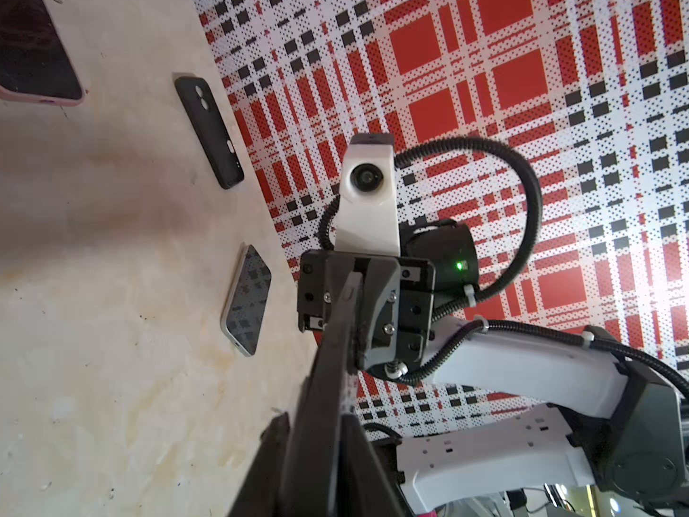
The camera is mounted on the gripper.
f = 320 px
By how much should the gripper move forward to bring its tips level with the bare silver-edged phone at x=247, y=298? Give it in centimetres. Answer in a sentence. The fingertips would draw even with the bare silver-edged phone at x=247, y=298 after a forward move of 30 centimeters.
Quick one: is the bare silver-edged phone at x=247, y=298 leftward of the tool tip? yes
